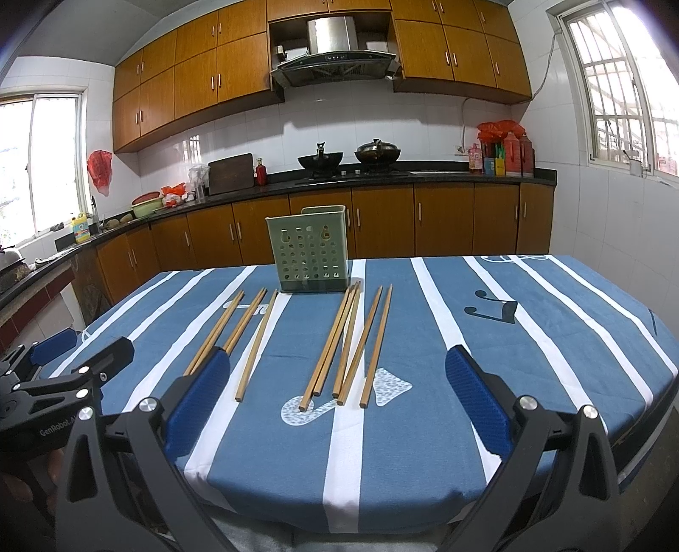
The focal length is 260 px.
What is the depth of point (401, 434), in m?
0.197
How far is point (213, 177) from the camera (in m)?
1.925
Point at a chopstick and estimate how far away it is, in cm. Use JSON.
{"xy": [387, 301], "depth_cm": 41.0}
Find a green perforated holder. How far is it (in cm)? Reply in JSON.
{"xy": [307, 242], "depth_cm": 43.4}
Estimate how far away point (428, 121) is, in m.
1.758
